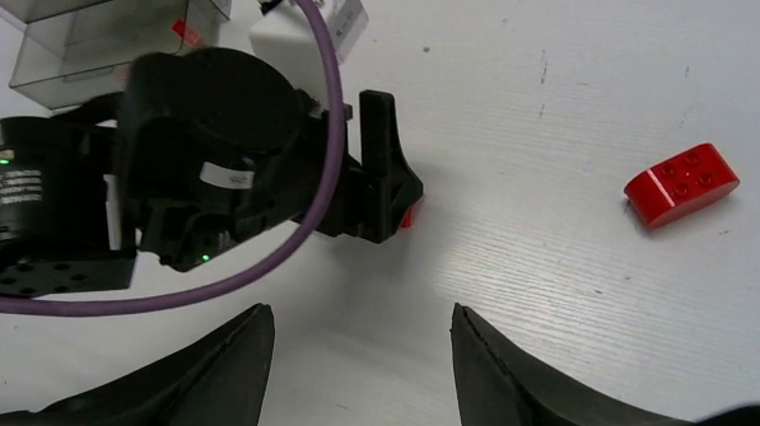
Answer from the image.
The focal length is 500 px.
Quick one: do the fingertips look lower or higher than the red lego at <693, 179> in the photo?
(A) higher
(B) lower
(B) lower
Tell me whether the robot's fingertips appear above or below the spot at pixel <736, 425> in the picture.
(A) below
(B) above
(B) above
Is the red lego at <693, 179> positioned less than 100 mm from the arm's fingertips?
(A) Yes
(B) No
(B) No
